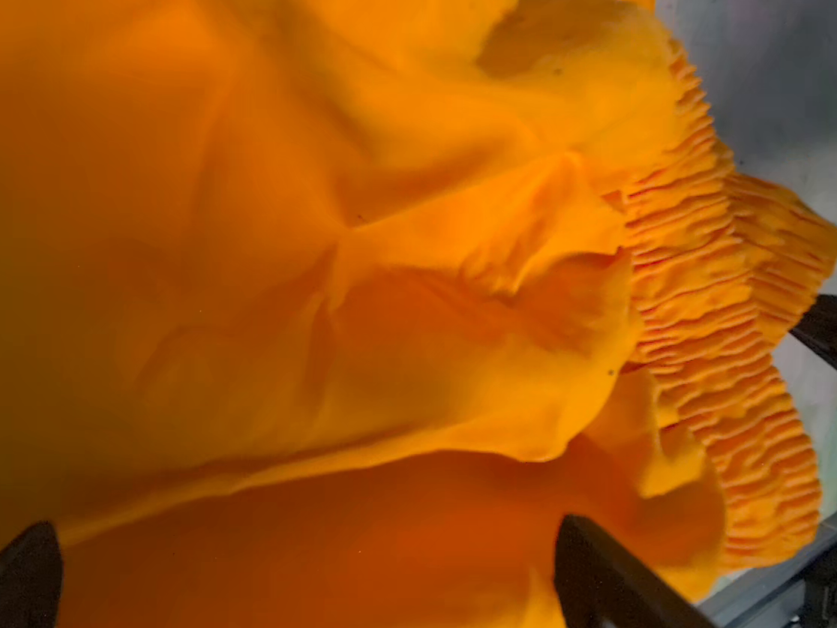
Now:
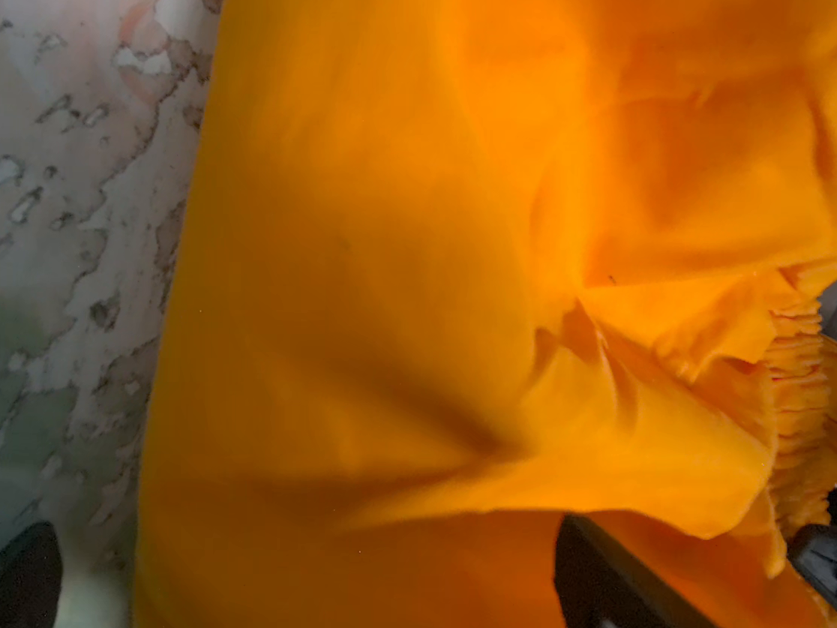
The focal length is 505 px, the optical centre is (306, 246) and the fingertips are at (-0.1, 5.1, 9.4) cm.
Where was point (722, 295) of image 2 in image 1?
[537, 192]
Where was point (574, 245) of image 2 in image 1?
[311, 192]
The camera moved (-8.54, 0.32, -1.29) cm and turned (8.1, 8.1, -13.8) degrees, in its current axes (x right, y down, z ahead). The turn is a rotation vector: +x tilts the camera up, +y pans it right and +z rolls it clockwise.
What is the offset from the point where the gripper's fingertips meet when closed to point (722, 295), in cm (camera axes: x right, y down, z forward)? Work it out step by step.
In image 1: (537, 192)
Lens distortion: small
Without the rotation = (537, 192) rotated by (-8.1, -8.1, 13.8) degrees = (454, 309)
Shift in x = 454 - 722 = -268 px
Pixels from centre = 454 - 306 = 148 px
Depth = (focal length * move right - pixels from centre * move ahead) / shift = (505 * (-8.54) - 148 * (-1.29)) / (-268) = (-4312.7 - (-190.92)) / (-268) = -4121.78 / (-268) = 15.4 cm
Right of the camera = (x - centre x) * depth / focal length = (722 - 306) * 15.4 / 505 = 12.7 cm
Down from the camera = (y - centre y) * depth / focal length = (295 - 246) * 15.4 / 505 = 1.5 cm
From the fingertips = (right, down, depth) - fingertips = (12.7, 1.5, 15.4) - (-0.1, 5.1, 9.4) = (12.8, -3.6, 6.0) cm
Would the fingertips close on that exact spot? no
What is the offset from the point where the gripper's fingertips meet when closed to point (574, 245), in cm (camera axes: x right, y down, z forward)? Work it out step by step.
In image 1: (311, 192)
Lens distortion: small
Without the rotation = (311, 192) rotated by (-8.1, -8.1, 13.8) degrees = (244, 257)
Shift in x = 244 - 574 = -330 px
Pixels from centre = 244 - 306 = -62 px
Depth = (focal length * move right - pixels from centre * move ahead) / shift = (505 * (-8.54) - (-62) * (-1.29)) / (-330) = (-4312.7 - 79.98) / (-330) = -4392.68 / (-330) = 13.3 cm
Right of the camera = (x - centre x) * depth / focal length = (574 - 306) * 13.3 / 505 = 7.1 cm
Down from the camera = (y - centre y) * depth / focal length = (245 - 246) * 13.3 / 505 = 0.0 cm
From the fingertips = (right, down, depth) - fingertips = (7.1, 0.0, 13.3) - (-0.1, 5.1, 9.4) = (7.2, -5.1, 3.9) cm
Would the fingertips close on that exact spot? no
